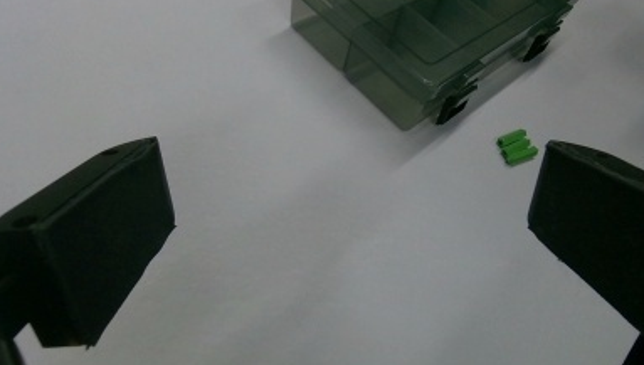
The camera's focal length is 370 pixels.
Operator: How far from the camera would you say the spot at x=174, y=179 is in mm?
Robot: 200mm
Operator: What is the distance between the camera and the box near x=431, y=39 in mm?
Robot: 223mm
Operator: Give me the depth of the spot at x=592, y=343. Measure in mm.
Robot: 190mm
Operator: For the log: distance between the box near x=431, y=39 and the spot at x=528, y=296 in mm?
Robot: 160mm
Operator: From this vantage point, how far off is the spot at x=295, y=170 in mm?
Robot: 215mm
Operator: Range to the spot at x=232, y=93 in mm?
Robot: 238mm
